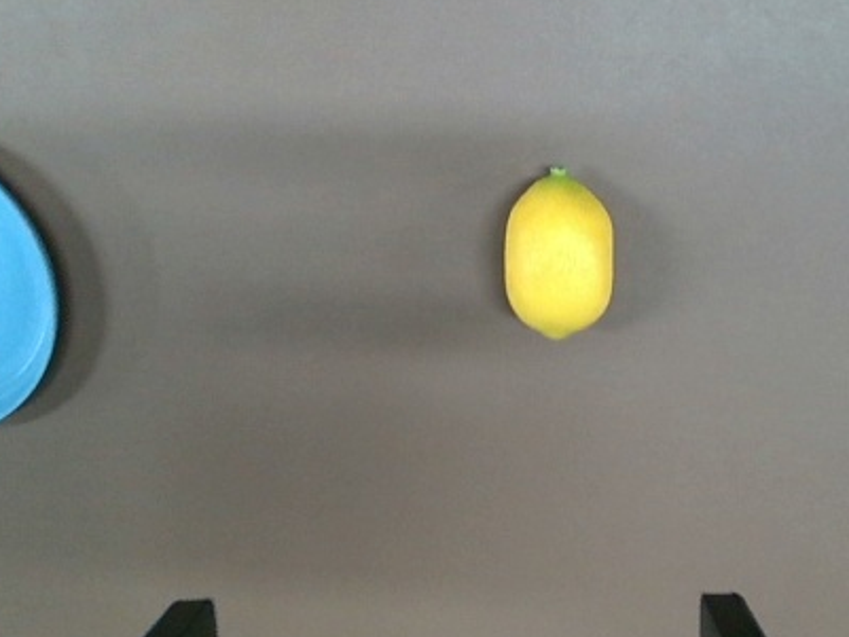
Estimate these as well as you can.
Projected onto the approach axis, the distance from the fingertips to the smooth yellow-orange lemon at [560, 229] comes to 26.6 centimetres.
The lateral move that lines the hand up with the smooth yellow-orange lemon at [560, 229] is 3.6 centimetres to the right.
